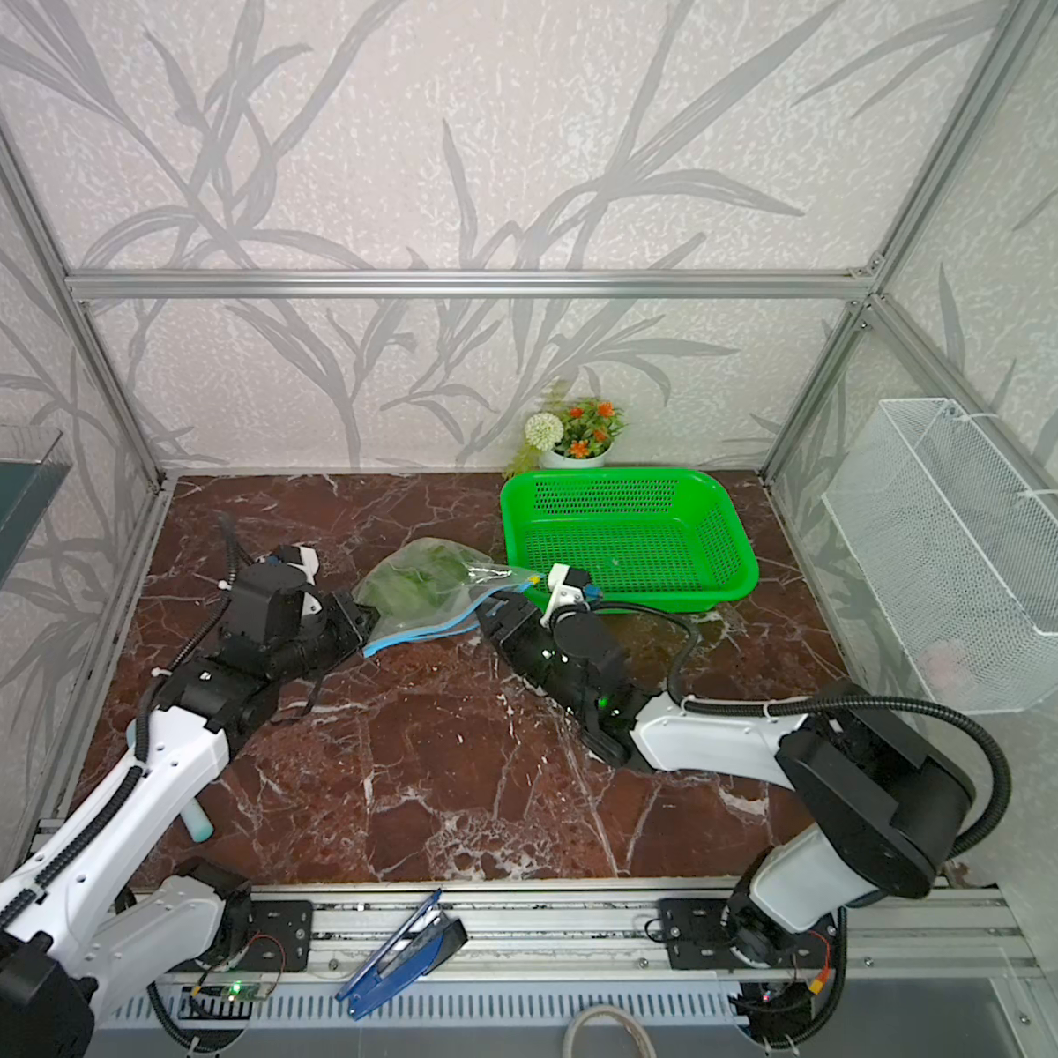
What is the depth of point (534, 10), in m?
0.732
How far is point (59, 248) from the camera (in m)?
0.917
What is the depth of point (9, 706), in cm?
87.0
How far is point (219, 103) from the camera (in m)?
0.802
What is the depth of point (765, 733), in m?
0.516
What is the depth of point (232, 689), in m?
0.553
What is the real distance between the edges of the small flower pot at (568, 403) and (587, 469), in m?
0.118
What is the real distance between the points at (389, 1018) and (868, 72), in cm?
122.5
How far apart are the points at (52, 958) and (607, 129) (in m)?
0.990
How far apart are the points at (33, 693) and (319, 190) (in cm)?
80.4
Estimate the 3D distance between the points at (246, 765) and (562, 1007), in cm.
47.7
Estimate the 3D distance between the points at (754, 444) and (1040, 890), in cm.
76.1
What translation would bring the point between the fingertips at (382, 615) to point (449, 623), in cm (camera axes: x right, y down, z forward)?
8.1, 1.1, 1.0
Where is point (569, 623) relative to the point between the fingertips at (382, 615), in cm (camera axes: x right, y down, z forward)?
20.5, -0.6, -10.7
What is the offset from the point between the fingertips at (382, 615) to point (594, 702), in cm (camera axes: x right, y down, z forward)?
22.9, 7.4, -11.7
